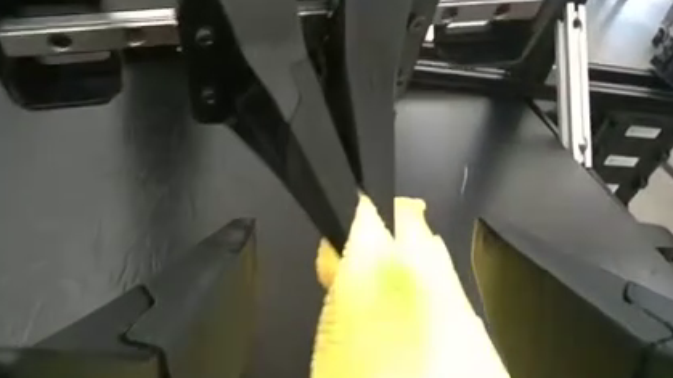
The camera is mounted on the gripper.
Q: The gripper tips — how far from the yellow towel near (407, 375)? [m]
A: 0.027 metres
